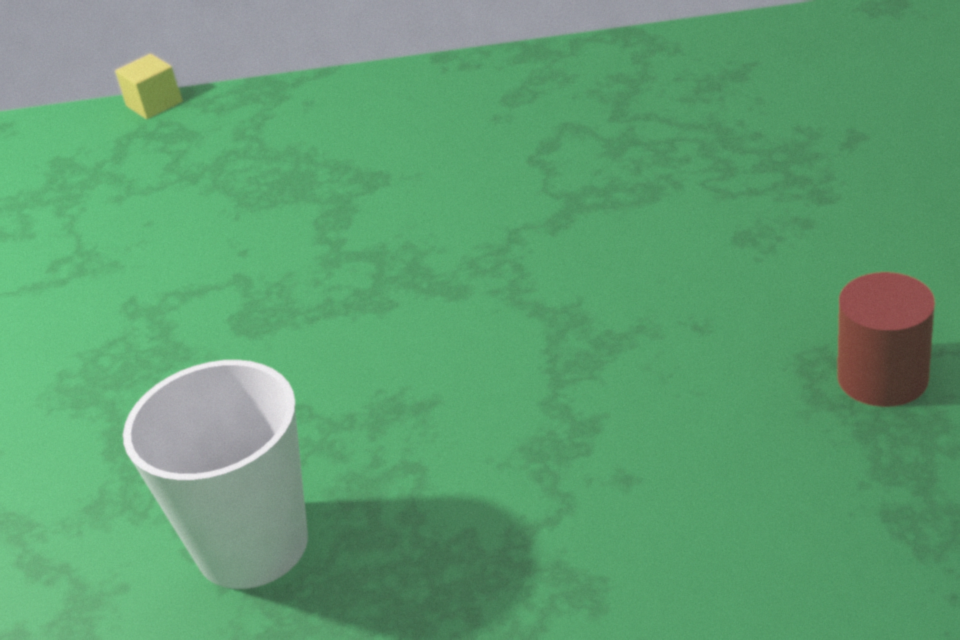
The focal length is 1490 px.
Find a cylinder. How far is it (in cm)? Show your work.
Position in the image: (885, 338)
Opposite edges: (883, 406), (888, 272)
Size in the image = √((888 − 883)² + (406 − 272)²) = 134 px
True size ≈ 6.2 cm
Distance from the camera = focal length × true size / size in the image = 1490 × 6.2 / 134 = 68.9 cm
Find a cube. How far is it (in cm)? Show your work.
Position in the image: (149, 86)
Opposite edges: (136, 60), (161, 111)
Size in the image = √((161 − 136)² + (111 − 60)²) = 57 px
True size ≈ 3.8 cm
Distance from the camera = focal length × true size / size in the image = 1490 × 3.8 / 57 = 99.3 cm
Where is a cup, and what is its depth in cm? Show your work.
Position in the image: (236, 502)
Opposite edges: (179, 372), (296, 561)
Size in the image = √((296 − 179)² + (561 − 372)²) = 222 px
True size ≈ 9.9 cm
Distance from the camera = focal length × true size / size in the image = 1490 × 9.9 / 222 = 66.4 cm
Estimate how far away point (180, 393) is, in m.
0.65
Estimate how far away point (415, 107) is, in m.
0.96
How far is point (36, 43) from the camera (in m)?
2.99
